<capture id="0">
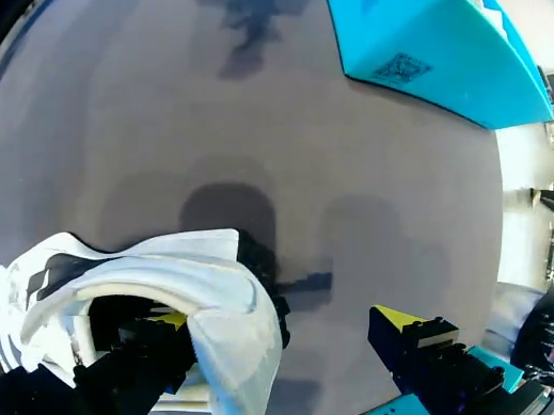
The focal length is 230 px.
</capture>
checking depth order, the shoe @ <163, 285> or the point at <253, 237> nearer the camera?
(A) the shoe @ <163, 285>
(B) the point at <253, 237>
A
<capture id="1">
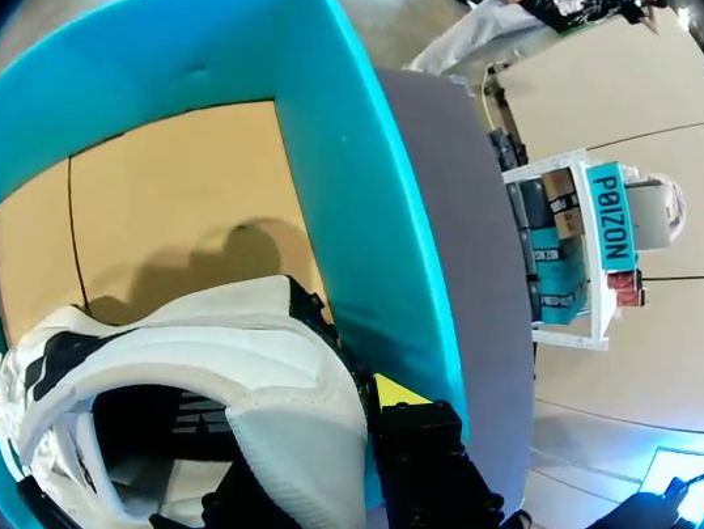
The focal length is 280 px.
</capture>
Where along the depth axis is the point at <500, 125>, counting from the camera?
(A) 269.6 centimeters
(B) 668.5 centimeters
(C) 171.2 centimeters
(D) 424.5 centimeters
C
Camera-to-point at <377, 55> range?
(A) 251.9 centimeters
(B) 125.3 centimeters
B
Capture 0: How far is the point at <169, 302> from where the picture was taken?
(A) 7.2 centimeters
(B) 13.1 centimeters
A
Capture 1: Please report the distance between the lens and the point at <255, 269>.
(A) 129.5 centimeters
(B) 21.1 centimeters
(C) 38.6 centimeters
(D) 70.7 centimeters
B
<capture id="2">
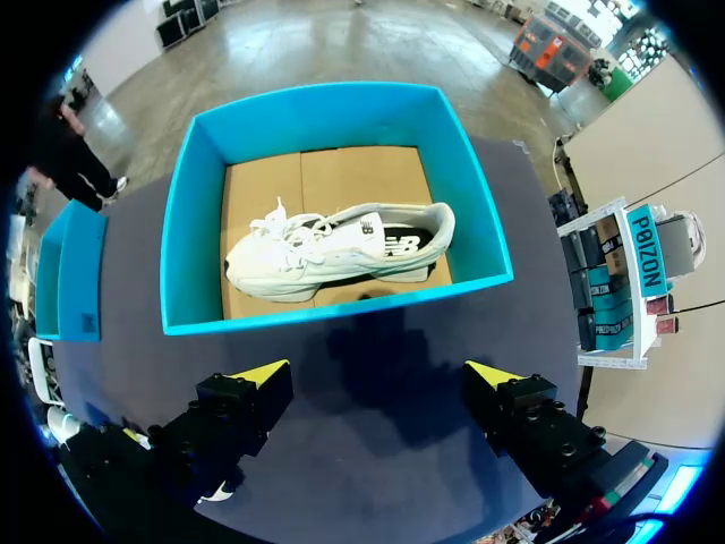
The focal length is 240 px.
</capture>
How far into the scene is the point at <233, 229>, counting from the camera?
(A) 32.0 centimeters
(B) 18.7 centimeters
A
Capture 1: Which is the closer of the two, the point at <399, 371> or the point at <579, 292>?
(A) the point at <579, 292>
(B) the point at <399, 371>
B
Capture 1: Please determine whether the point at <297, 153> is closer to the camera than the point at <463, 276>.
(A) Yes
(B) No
A
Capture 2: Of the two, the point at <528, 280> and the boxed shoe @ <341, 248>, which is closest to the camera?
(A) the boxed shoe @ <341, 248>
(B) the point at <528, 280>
A
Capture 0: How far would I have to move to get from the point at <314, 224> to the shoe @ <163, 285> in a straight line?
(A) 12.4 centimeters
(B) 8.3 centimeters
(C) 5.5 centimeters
A
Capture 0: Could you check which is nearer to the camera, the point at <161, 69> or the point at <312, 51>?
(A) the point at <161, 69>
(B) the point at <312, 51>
A
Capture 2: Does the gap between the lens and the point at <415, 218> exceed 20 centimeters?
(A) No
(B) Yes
B
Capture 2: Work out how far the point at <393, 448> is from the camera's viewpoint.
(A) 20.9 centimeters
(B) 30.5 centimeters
B
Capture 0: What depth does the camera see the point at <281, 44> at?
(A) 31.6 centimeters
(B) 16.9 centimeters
B
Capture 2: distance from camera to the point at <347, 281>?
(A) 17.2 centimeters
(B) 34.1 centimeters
B
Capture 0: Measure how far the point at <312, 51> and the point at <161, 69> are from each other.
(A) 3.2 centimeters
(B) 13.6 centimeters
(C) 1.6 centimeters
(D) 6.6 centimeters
B
